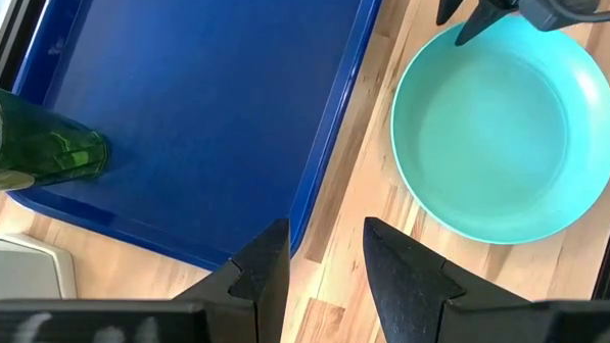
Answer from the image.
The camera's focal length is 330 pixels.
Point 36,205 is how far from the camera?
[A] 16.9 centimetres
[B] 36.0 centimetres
[B]
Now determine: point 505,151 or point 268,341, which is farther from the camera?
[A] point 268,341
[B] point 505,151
[B]
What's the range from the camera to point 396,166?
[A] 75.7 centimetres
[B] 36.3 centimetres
[B]
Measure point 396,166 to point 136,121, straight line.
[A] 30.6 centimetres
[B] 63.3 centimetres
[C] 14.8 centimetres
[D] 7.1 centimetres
[A]
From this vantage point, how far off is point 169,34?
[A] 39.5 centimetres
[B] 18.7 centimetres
[A]
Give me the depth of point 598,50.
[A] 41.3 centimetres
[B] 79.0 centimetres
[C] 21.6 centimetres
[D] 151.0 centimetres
[A]
